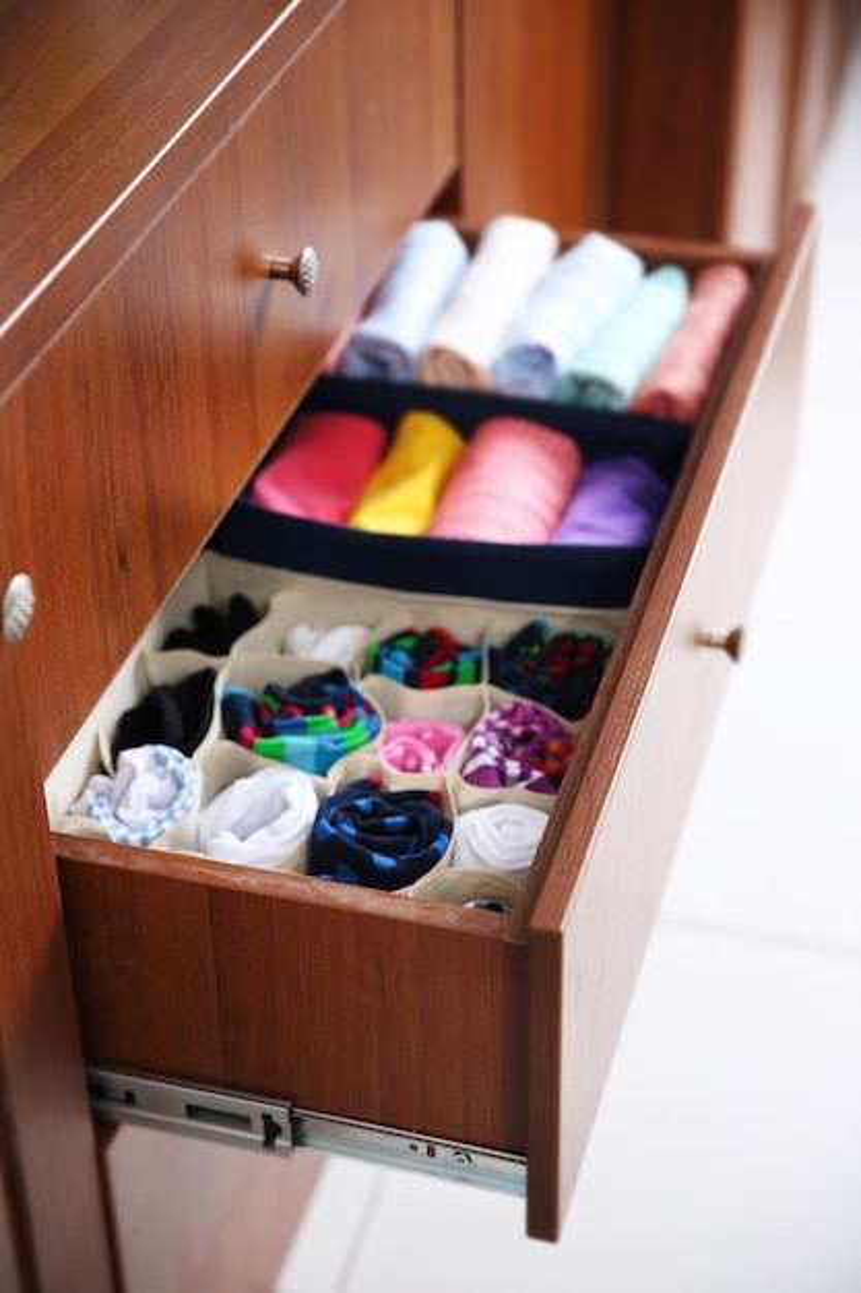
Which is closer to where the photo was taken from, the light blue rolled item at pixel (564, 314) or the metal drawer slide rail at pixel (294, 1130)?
metal drawer slide rail
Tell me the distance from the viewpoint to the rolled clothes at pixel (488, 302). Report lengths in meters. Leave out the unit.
2.112
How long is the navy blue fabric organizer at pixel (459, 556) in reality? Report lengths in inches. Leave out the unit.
12.0
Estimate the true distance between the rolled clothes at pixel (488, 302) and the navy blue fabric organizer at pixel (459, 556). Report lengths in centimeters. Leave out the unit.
29.9
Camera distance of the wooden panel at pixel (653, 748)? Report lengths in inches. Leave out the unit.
66.6
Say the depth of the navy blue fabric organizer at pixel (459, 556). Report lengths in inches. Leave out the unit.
74.2
